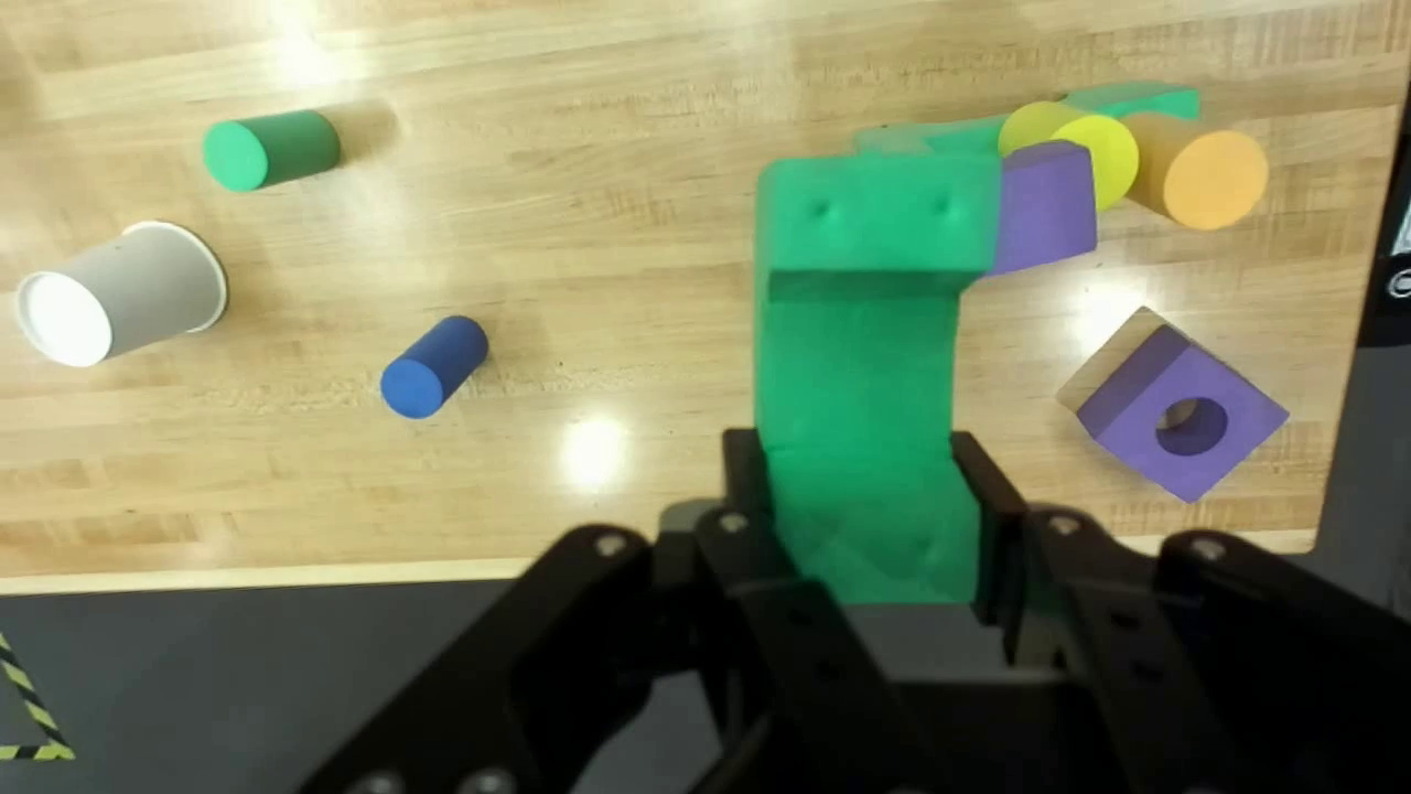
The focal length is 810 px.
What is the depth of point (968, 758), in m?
0.08
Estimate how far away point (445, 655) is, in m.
0.09
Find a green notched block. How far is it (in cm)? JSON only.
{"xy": [879, 224], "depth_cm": 13.4}
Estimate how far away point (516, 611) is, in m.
0.10
